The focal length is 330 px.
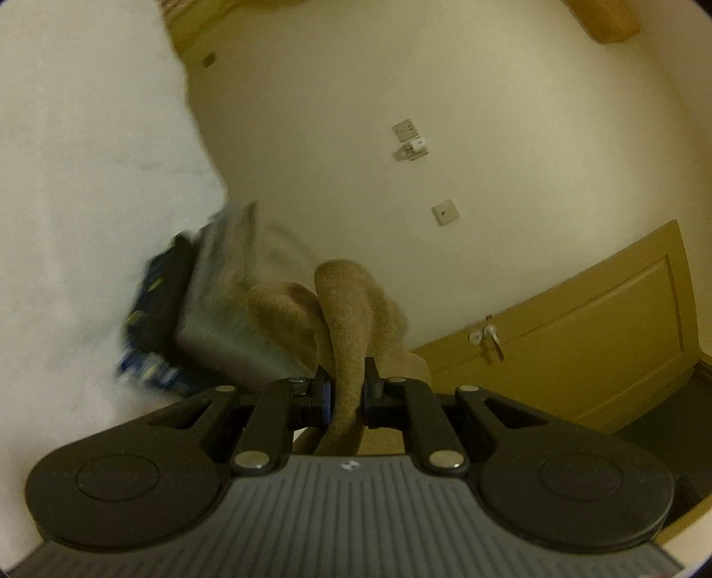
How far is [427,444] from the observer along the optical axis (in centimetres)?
6.6

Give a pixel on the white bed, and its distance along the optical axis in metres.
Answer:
[81, 200], 0.372 metres

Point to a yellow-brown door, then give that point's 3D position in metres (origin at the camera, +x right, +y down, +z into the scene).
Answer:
(601, 320), at (0.986, 0.132, 1.053)

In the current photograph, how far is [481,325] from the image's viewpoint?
51.41 inches

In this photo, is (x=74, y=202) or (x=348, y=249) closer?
(x=74, y=202)

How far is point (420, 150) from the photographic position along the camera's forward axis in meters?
1.290

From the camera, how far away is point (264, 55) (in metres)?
1.322

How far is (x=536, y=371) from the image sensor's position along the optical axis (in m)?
1.142

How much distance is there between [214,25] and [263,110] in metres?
0.742

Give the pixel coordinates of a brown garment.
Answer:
(346,311)

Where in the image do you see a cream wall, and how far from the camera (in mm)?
(488, 110), 1184 mm

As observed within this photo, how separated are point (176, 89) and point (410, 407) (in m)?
1.013

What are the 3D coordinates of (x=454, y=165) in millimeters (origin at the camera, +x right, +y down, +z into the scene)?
(415, -501, 1270)

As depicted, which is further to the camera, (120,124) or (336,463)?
(120,124)

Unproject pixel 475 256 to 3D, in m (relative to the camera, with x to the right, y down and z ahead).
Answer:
(0.503, -0.126, 1.319)

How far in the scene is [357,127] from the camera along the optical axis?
1325mm

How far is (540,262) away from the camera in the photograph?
4.105ft

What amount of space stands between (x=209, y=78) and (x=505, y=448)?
1954 millimetres

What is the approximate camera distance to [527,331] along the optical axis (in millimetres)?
1189

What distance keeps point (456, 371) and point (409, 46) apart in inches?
56.00
